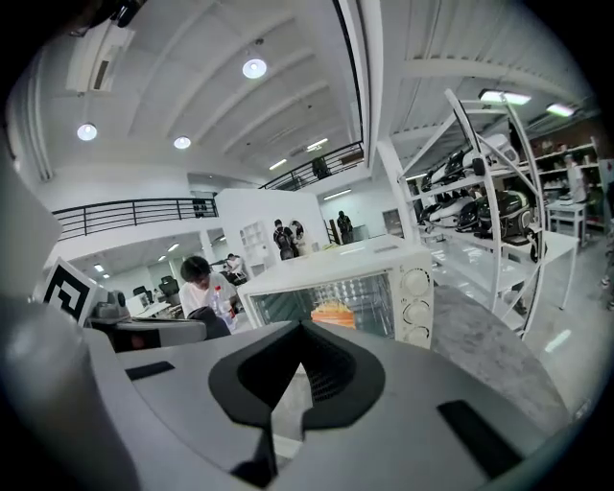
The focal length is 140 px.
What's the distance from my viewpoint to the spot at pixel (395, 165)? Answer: 2.09 metres
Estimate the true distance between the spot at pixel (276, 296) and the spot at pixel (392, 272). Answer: 0.34 metres
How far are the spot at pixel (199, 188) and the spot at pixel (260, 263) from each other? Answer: 3.67 metres
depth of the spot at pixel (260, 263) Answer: 3.96 metres
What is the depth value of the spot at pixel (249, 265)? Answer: 4.06 metres
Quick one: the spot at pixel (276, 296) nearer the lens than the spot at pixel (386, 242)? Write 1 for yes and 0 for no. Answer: 0
